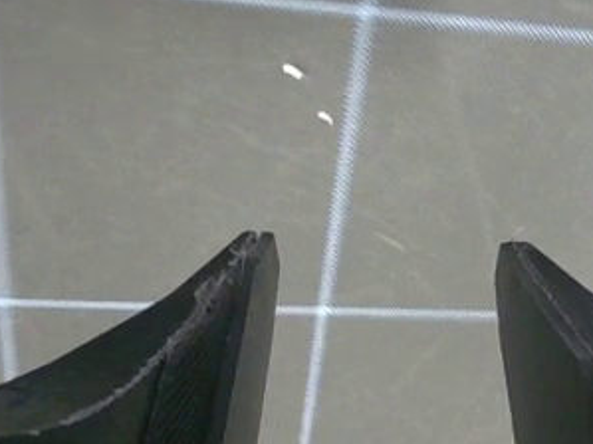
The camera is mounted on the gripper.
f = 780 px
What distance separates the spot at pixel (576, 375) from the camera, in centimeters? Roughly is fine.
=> approximately 9 cm
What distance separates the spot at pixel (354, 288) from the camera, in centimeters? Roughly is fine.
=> approximately 27 cm
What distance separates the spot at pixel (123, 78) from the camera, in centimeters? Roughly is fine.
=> approximately 23 cm
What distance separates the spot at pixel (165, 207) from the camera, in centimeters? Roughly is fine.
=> approximately 25 cm
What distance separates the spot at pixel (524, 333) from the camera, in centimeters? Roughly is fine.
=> approximately 12 cm
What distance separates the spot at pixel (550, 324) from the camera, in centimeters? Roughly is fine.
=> approximately 10 cm
